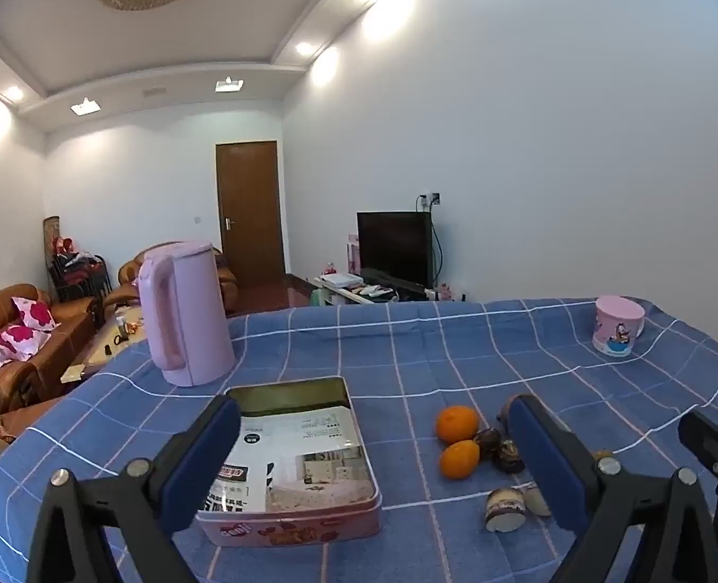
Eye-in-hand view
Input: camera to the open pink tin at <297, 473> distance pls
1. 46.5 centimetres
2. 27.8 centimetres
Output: 2
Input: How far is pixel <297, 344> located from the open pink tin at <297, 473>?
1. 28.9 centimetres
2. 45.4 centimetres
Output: 1
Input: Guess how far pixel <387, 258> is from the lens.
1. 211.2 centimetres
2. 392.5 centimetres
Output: 1
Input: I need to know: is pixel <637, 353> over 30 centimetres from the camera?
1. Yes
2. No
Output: 1
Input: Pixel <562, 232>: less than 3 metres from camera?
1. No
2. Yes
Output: 2
